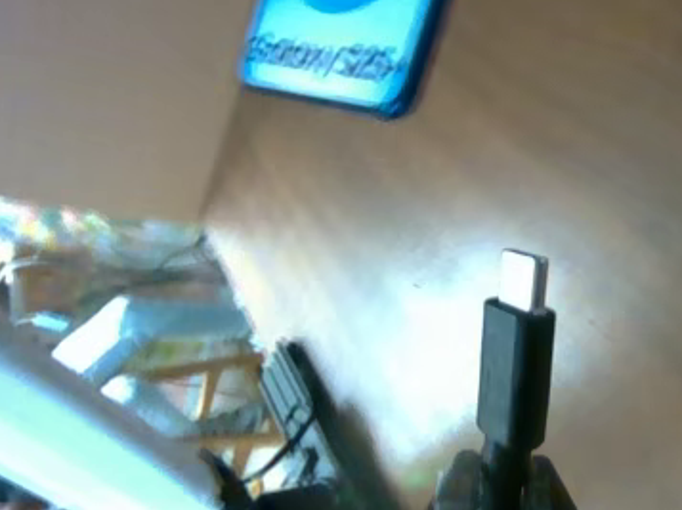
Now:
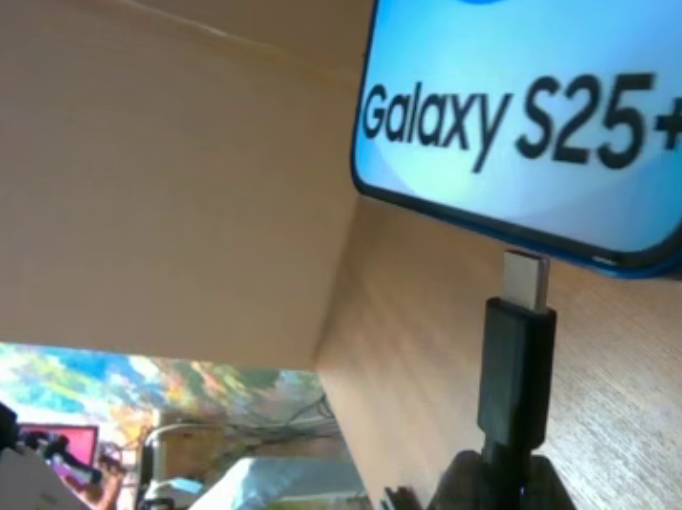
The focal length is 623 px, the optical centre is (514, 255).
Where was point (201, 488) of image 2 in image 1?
[67, 326]
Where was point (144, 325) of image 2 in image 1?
[17, 174]
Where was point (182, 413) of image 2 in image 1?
[38, 249]
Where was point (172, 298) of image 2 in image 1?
[48, 149]
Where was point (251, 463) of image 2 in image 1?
[125, 304]
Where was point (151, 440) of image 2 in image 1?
[4, 276]
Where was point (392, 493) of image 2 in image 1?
[283, 347]
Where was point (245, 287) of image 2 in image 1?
[128, 142]
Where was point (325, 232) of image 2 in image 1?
[213, 92]
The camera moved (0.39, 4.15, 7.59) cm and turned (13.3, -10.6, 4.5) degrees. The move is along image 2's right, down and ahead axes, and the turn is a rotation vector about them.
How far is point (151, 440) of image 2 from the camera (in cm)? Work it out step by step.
Match in image 1: (4, 276)
Lens distortion: too large to triangulate
Estimated depth ≈ 246.3 cm
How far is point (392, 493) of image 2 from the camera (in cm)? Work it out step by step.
Match in image 1: (283, 347)
Lens distortion: small
With the camera's turn undone = (283, 347) rotated by (-13.3, 10.6, -4.5) degrees = (410, 509)
Disparity in x = 410 - 392 = 18 px
Pixels from centre = 410 - 514 = -104 px
Depth = (focal length × move right - pixels from centre × move ahead) / disparity = (623 × 0.39 - (-104) × 7.59) / 18 = (242.97 - (-789.36)) / 18 = 1032.33 / 18 = 57.4 cm
